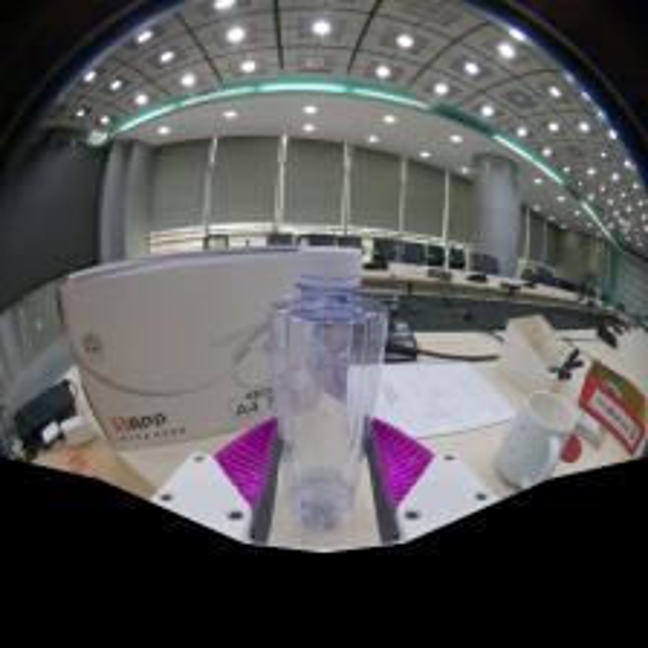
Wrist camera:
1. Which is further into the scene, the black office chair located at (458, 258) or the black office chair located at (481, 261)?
The black office chair located at (458, 258)
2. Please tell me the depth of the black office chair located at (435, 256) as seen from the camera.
About 5.286 meters
